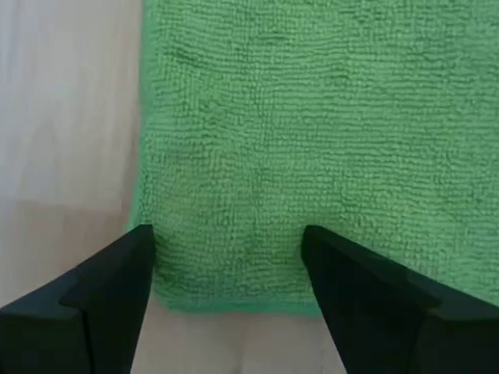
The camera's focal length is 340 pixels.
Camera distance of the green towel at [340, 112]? About 11.1 centimeters
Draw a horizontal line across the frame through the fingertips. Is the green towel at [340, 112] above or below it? Above
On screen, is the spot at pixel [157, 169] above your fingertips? Yes
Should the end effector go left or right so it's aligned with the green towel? Right
